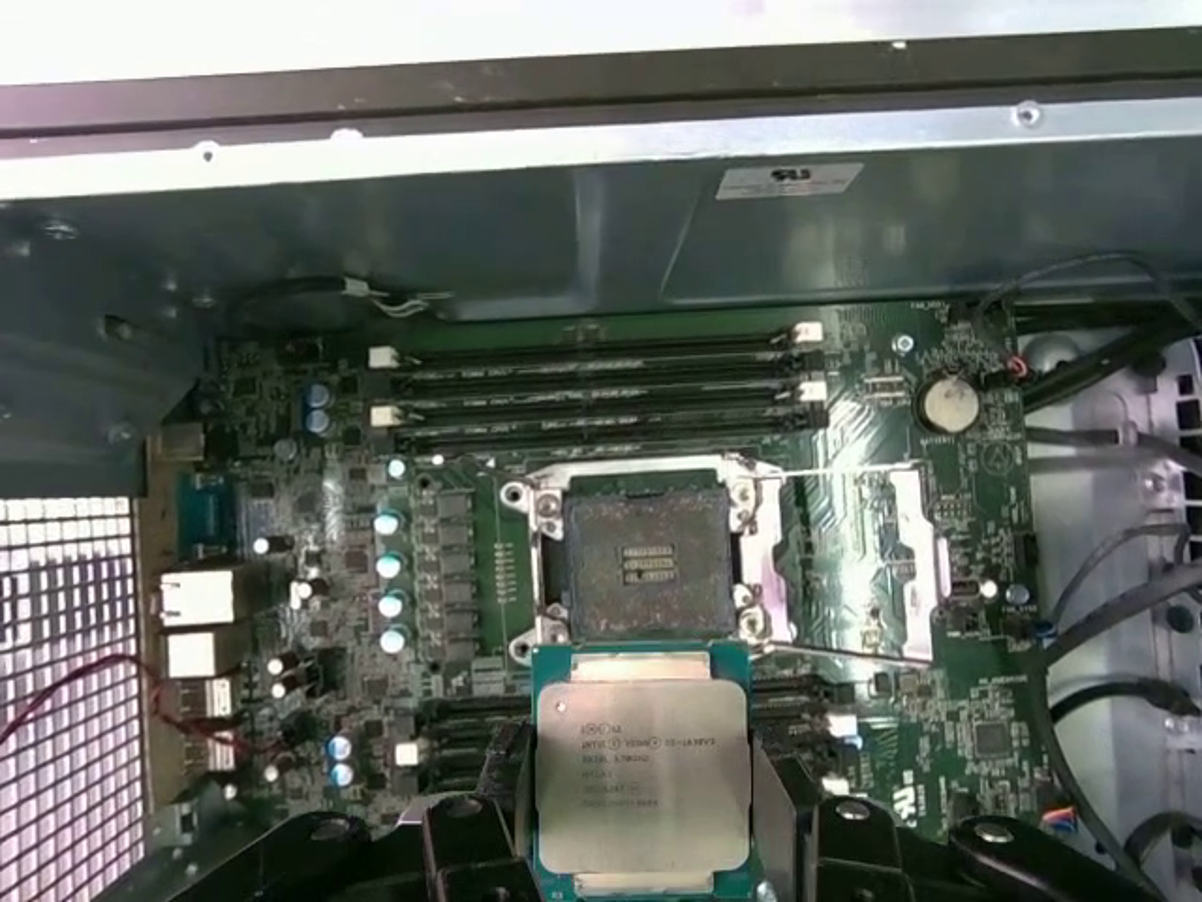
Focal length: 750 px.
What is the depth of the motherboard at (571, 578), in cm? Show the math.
True size ≈ 28.1 cm
Opposite edges: (237, 588), (1035, 565)
Size in the image = √((1035 - 237)² + (588 - 565)²) = 798 px
Depth = focal length · true size / size in the image = 750 · 28.1 / 798 = 26.4 cm
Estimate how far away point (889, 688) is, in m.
0.269
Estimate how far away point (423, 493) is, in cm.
26.9
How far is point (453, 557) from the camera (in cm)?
26.5
